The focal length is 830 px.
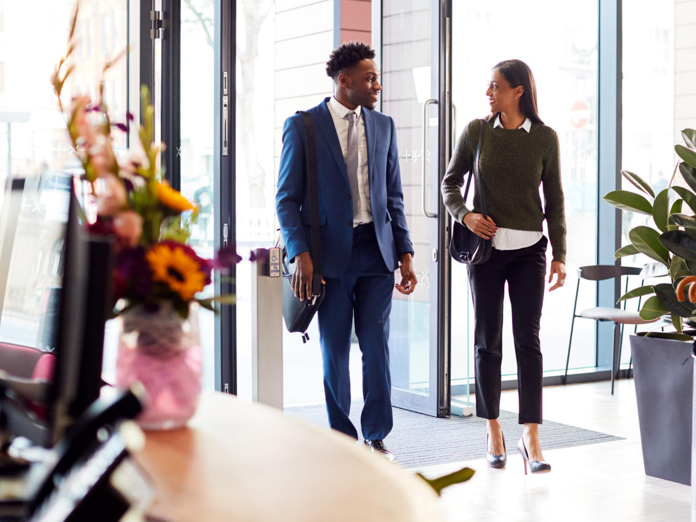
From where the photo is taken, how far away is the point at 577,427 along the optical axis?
421 cm

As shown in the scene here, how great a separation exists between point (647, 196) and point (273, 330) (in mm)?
3783

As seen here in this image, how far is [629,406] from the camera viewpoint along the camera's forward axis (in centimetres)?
478

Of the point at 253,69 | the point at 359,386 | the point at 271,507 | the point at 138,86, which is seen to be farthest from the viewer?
the point at 253,69

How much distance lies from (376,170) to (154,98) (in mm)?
1278

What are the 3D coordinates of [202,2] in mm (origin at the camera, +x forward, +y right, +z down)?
(3908, -686, -1221)

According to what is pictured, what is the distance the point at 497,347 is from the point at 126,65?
85.9 inches

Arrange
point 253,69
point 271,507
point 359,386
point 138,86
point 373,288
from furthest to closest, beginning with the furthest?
point 253,69
point 359,386
point 138,86
point 373,288
point 271,507

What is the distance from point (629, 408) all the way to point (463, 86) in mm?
2269

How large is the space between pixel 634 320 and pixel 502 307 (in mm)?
1691

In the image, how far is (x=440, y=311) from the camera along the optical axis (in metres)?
4.42

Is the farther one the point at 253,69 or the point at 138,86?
the point at 253,69

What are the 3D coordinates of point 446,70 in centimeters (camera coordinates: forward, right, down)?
(437, 52, -101)

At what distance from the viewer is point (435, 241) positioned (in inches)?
175

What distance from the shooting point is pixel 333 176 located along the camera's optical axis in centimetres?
323

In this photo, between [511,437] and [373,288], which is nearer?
[373,288]

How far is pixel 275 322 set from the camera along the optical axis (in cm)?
305

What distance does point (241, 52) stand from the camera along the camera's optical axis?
7.10 metres

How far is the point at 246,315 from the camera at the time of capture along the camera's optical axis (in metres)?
4.95

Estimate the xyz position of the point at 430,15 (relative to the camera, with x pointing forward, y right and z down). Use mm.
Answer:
(4432, 445, -1319)

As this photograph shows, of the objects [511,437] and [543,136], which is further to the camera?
[511,437]

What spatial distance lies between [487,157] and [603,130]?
9.28ft

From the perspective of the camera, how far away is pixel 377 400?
3317 millimetres
